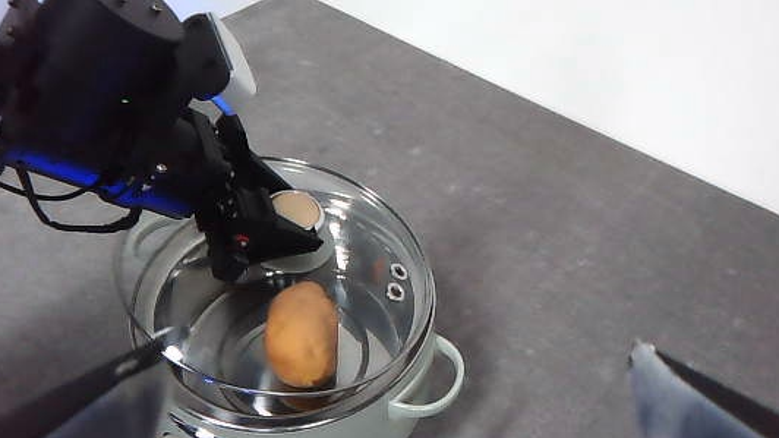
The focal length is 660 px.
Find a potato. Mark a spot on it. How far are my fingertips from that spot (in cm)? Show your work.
Where the fingertips would meet: pixel (400, 358), depth ≈ 13.4 cm
Potato: pixel (303, 336), depth ≈ 53.2 cm
Forward = object depth - fingertip depth = 53.2 - 13.4 = 39.8 cm
Right of the fingertips ≈ -7.8 cm
Down from the fingertips ≈ 5.9 cm
Straight-line distance = √(forward² + right² + down²) = √(39.8² + (-7.8)² + 5.9²) = 41.0 cm
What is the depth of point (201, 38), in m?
0.366
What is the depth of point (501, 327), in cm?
67.6
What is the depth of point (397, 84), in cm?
96.5
